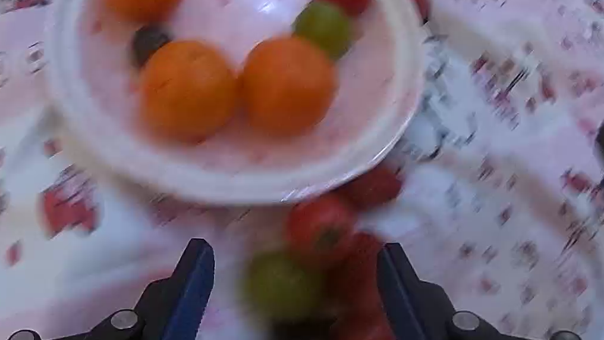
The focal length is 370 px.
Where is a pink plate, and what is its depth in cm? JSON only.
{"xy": [387, 143], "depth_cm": 16.2}
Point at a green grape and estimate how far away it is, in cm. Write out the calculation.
Position in the image: (323, 27)
Edges: (302, 11), (351, 43)
Apparent size = sqrt((351 - 302)^2 + (43 - 11)^2) = 59 px
Actual size: about 3.1 cm
Distance = focal length * actual size / apparent size = 370 * 3.1 / 59 = 19.4 cm
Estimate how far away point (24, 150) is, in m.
0.133
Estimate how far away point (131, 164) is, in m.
0.131
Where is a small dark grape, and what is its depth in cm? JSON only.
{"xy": [150, 42], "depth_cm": 16.1}
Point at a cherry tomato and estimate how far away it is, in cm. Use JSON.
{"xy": [321, 227], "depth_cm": 12.8}
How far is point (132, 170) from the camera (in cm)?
12.9
